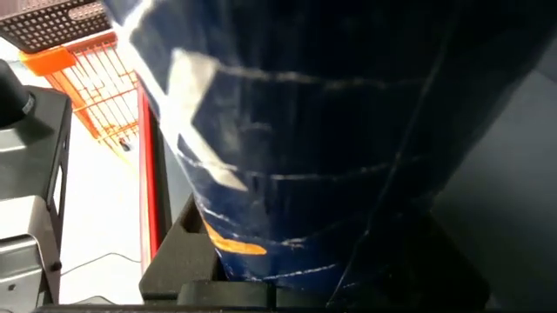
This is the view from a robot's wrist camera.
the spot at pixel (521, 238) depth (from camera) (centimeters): 15
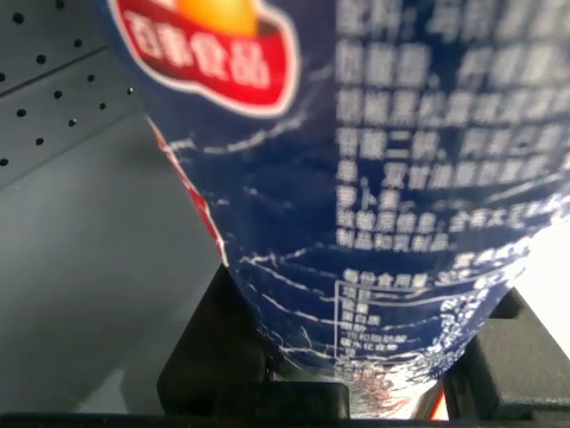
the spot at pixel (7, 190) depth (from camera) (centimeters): 27
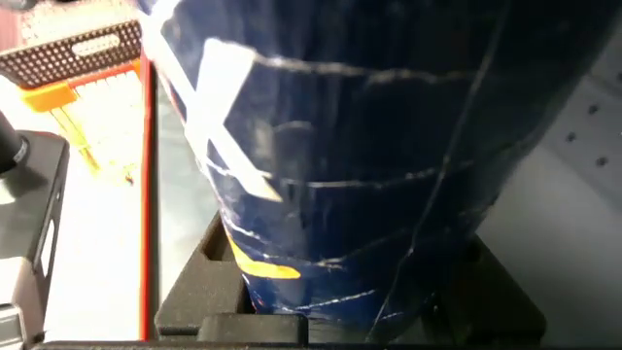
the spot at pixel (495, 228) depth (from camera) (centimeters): 21
